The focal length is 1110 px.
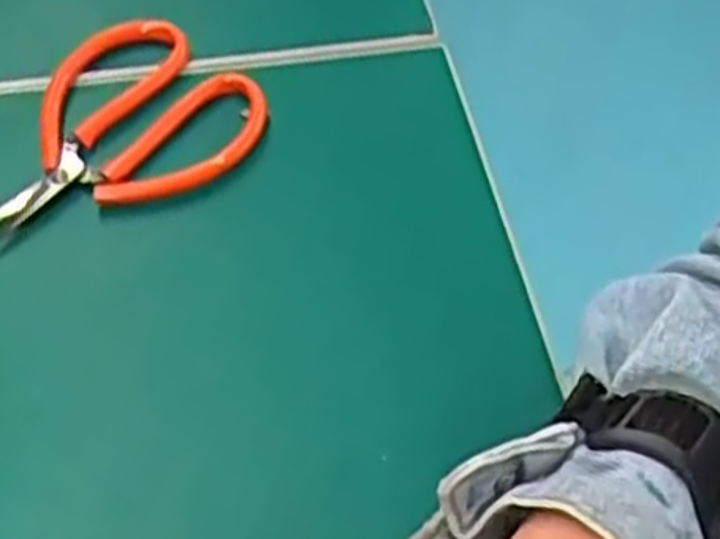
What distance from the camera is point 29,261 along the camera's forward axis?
397mm

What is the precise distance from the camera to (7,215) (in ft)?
1.329

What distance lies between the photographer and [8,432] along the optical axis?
1.194ft

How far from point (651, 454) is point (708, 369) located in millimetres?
39

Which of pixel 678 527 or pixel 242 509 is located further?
pixel 242 509

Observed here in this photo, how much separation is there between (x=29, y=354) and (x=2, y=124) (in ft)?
0.334

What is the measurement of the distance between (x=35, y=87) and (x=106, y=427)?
0.146 m

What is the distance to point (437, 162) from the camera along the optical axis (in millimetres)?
428

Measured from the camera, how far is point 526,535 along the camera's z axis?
27.4 cm

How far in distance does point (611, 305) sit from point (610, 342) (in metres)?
0.018

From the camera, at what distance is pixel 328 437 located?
0.383 meters

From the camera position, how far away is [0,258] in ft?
1.307

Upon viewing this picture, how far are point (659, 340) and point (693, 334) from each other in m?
0.010

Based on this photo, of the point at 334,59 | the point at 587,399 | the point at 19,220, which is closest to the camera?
the point at 587,399

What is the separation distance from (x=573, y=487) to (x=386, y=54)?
0.235 meters

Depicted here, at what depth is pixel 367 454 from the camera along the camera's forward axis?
0.383 meters

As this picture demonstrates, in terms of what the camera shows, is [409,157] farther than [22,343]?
Yes

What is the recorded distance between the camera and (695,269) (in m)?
0.357

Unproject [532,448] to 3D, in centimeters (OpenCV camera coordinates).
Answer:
(4.6, 4.8, 29.6)

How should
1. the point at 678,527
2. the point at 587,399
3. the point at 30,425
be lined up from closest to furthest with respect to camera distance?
the point at 678,527, the point at 587,399, the point at 30,425

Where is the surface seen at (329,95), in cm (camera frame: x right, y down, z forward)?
(-1.2, -6.9, 44.0)

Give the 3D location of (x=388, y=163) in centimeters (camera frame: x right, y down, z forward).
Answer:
(1.1, -4.1, 42.7)
